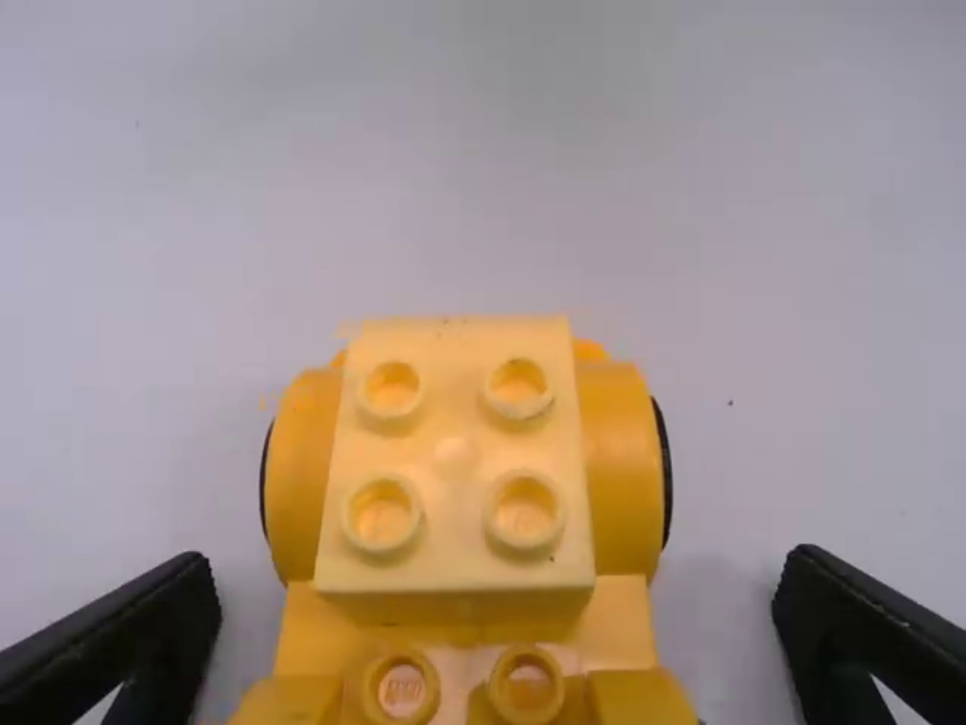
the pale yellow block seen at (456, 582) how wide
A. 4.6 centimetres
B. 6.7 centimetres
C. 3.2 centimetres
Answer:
C.
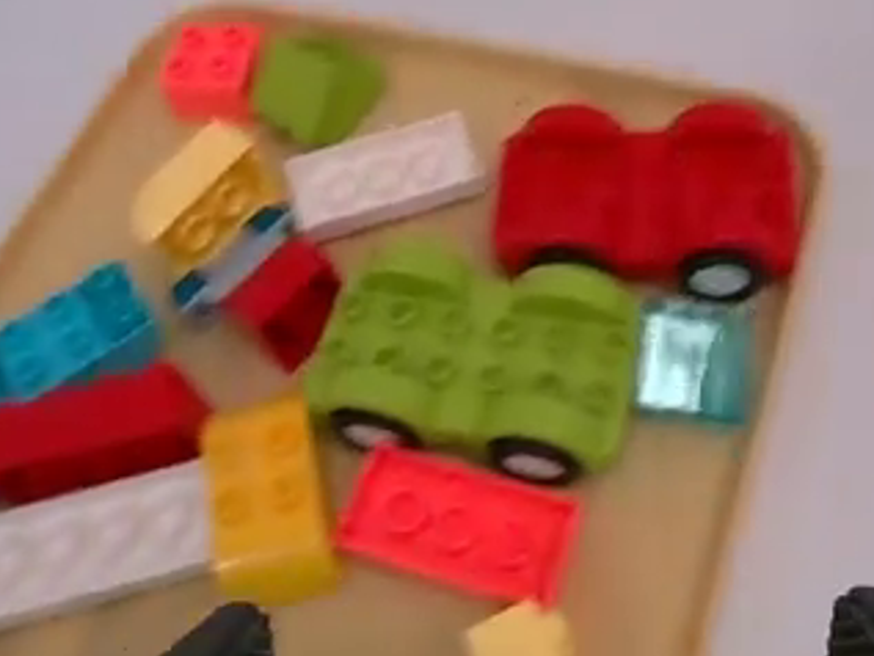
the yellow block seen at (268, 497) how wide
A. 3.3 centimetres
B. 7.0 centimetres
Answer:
A.
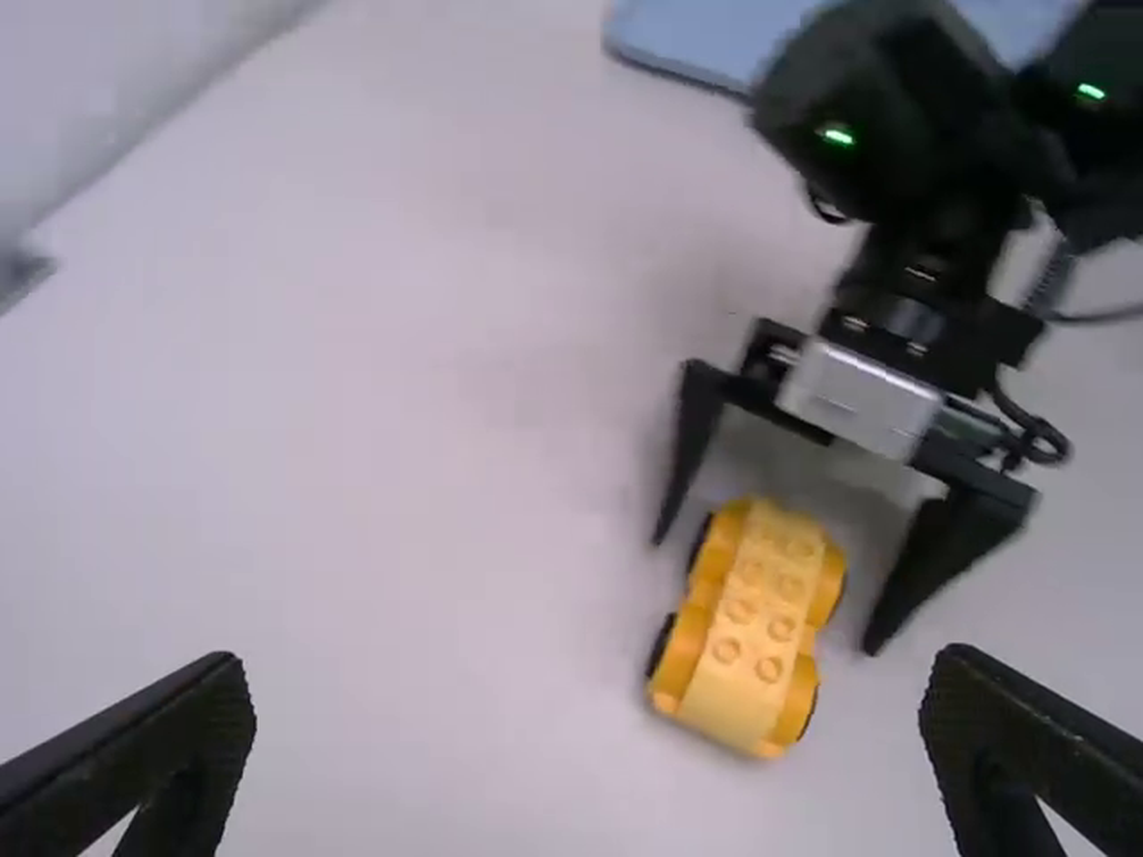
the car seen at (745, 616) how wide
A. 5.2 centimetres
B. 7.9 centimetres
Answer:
A.
